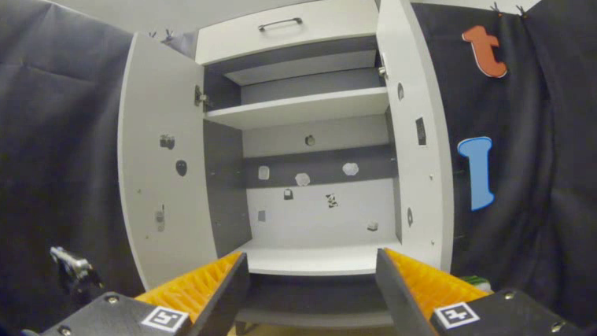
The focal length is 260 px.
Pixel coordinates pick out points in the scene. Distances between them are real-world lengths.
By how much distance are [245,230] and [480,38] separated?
4.413 ft

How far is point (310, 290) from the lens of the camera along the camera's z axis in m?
0.81

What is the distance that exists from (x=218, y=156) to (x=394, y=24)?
1.992 ft

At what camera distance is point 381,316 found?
0.61m

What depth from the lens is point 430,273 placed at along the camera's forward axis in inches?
4.33

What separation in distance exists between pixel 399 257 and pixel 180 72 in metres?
0.61

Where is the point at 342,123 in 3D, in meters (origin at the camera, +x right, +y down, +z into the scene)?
(0.149, -0.171, 0.830)

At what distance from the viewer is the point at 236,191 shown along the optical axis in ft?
2.74

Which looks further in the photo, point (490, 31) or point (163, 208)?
point (490, 31)

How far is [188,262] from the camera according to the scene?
1.647ft

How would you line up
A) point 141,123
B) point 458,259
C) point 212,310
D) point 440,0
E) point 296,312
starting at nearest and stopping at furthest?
point 212,310 < point 141,123 < point 296,312 < point 458,259 < point 440,0

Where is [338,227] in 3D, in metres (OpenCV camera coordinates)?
(0.138, 0.236, 0.852)

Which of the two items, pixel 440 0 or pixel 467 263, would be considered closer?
pixel 467 263

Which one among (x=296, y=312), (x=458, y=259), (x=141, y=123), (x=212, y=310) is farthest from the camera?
(x=458, y=259)

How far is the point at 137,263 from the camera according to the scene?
1.120 ft

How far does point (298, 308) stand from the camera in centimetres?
71.5

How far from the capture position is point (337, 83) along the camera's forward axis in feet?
2.72

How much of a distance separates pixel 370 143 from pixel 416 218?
1.520 feet

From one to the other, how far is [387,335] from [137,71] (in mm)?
1031

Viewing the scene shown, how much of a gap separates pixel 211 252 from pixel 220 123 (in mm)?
430

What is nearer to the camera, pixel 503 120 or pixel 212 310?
pixel 212 310

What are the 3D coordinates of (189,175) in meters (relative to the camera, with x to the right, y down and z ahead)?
(-0.258, 0.023, 0.560)

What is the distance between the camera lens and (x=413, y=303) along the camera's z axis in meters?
0.09
